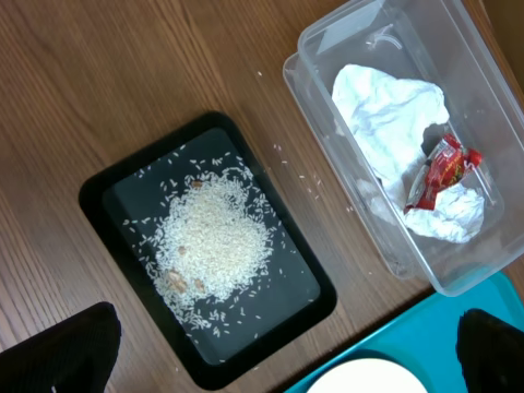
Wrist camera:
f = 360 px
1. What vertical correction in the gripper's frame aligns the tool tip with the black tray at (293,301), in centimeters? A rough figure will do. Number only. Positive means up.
-24
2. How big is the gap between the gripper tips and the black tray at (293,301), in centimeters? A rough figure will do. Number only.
36
